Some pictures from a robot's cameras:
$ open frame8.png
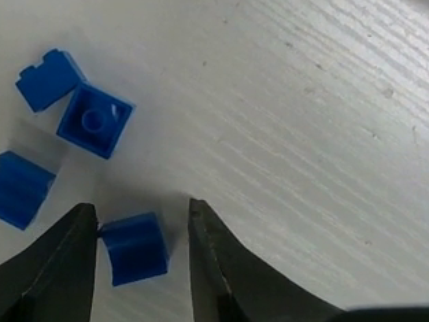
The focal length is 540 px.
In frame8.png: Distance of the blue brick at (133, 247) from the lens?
147mm
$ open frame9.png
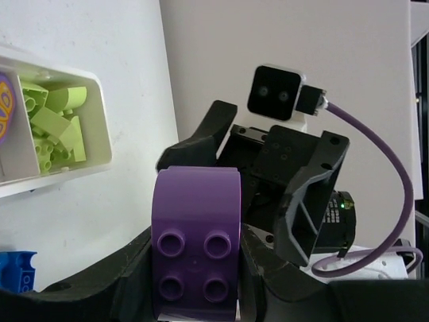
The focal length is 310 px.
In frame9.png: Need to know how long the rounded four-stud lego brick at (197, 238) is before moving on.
59mm
